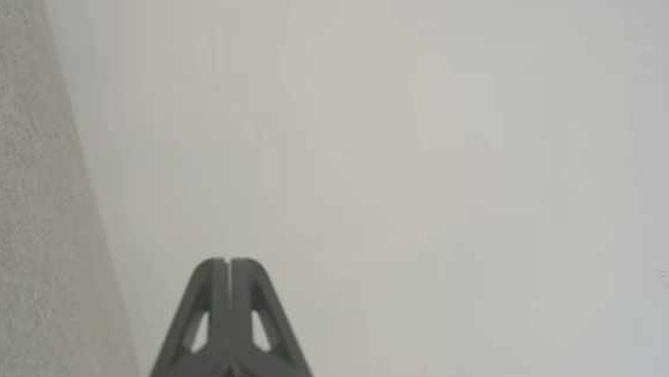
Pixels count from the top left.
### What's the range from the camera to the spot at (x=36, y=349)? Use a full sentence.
The camera sees the spot at (x=36, y=349) at a depth of 27.2 cm.

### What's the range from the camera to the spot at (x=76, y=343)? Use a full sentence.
The camera sees the spot at (x=76, y=343) at a depth of 32.9 cm.

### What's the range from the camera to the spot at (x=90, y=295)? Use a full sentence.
The camera sees the spot at (x=90, y=295) at a depth of 37.1 cm.

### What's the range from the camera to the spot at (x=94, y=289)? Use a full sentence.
The camera sees the spot at (x=94, y=289) at a depth of 38.1 cm.

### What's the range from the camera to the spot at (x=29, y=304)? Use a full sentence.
The camera sees the spot at (x=29, y=304) at a depth of 26.7 cm.

